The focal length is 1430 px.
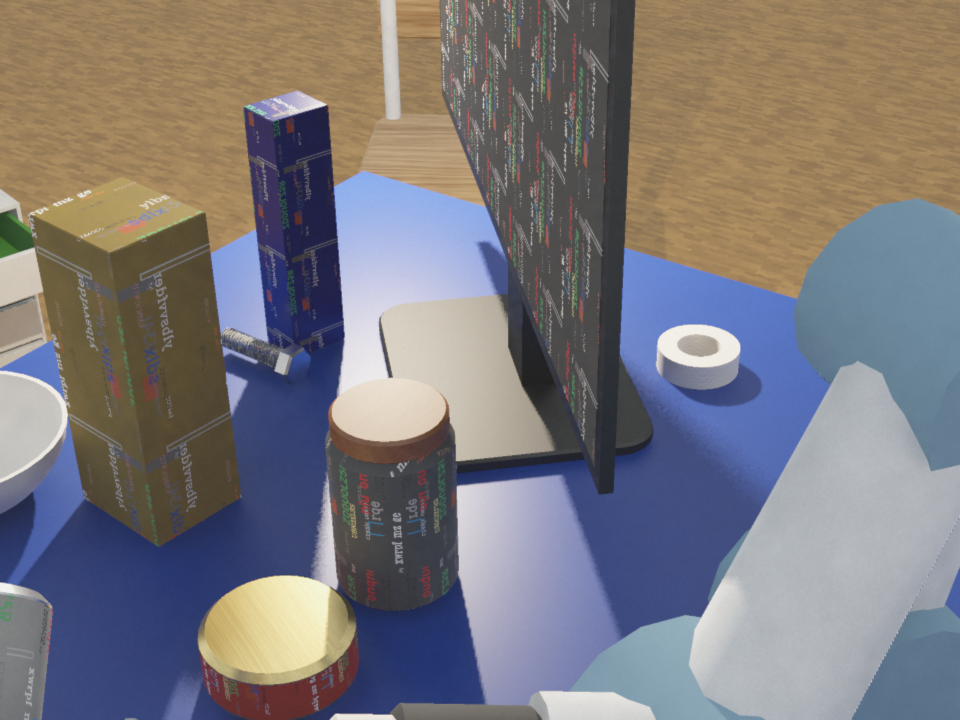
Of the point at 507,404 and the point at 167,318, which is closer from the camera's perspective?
the point at 167,318

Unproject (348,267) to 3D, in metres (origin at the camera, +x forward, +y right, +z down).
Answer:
(1.193, -0.110, -0.077)

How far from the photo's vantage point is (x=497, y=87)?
932 millimetres

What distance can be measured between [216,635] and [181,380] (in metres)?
0.163

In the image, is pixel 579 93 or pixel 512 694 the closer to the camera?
pixel 579 93

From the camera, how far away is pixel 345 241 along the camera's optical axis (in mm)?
1234

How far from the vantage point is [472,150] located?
1.074 metres

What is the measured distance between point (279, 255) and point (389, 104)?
5.482ft

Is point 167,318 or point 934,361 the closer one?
point 934,361

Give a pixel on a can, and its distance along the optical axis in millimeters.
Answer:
[279,648], 755 millimeters

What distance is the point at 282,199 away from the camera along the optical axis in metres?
1.002

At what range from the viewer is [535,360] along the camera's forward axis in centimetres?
100.5

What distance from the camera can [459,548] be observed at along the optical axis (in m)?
0.878

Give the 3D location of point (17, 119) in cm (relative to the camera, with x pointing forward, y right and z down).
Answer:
(391.0, -126.2, -65.6)

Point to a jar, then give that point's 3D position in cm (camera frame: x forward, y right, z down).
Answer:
[393,493], at (77.9, -4.7, 7.3)

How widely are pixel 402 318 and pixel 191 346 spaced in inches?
10.96

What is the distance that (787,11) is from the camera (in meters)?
4.604

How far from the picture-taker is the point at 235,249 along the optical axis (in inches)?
48.18

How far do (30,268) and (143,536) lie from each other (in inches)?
60.49
